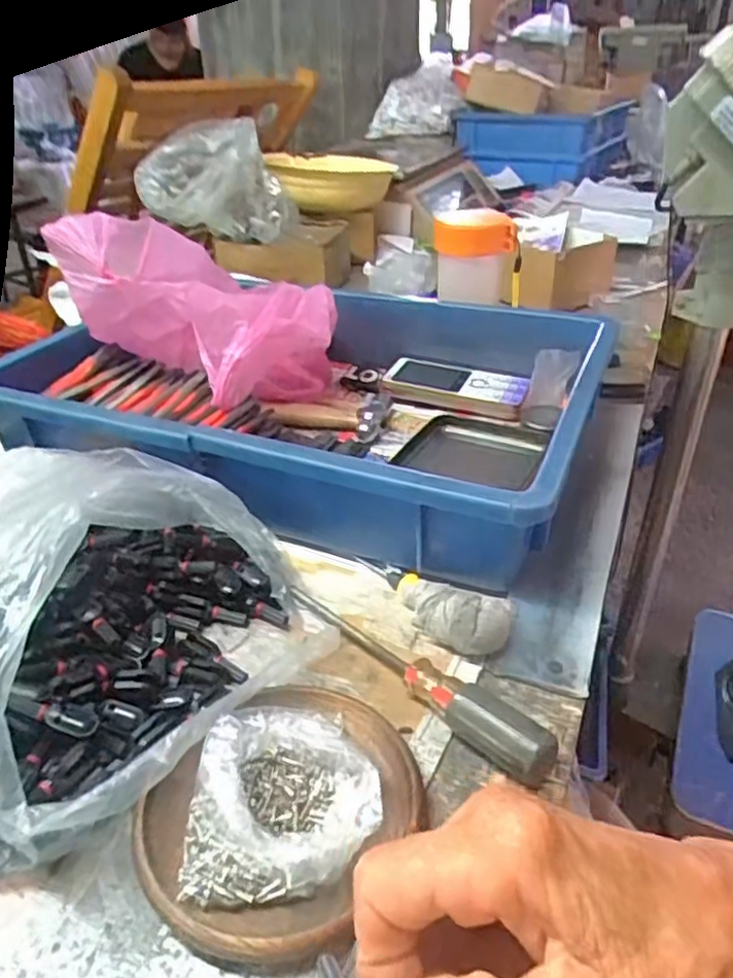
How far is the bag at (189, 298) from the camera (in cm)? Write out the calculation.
Opposite edges: (47, 249), (329, 361)
Real span across the view ~ 22.4 cm
Span in pixels = sqrt((329 - 47)**2 + (361 - 249)**2) = 303 px
Focal length ~ 700 px
Distance = focal length * real span / span in pixels = 700 * 22.4 / 303 = 51.7 cm
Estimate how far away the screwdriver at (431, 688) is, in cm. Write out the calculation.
Opposite edges: (290, 589), (550, 772)
Real span across the view ~ 16.0 cm
Span in pixels = sqrt((550 - 290)**2 + (772 - 589)**2) = 318 px
Distance = focal length * real span / span in pixels = 700 * 16.0 / 318 = 35.2 cm
